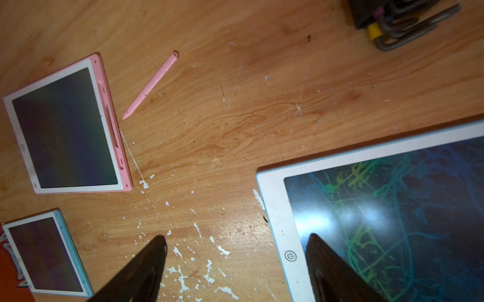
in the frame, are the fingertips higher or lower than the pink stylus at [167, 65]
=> Lower
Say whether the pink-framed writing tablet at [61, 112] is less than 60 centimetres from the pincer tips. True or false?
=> True
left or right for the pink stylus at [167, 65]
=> Left
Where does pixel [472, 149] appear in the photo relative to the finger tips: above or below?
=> Above
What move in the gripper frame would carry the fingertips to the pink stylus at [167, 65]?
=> Left: 8.8 centimetres; up: 8.0 centimetres; forward: 16.3 centimetres
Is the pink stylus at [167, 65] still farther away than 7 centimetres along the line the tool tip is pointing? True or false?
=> True
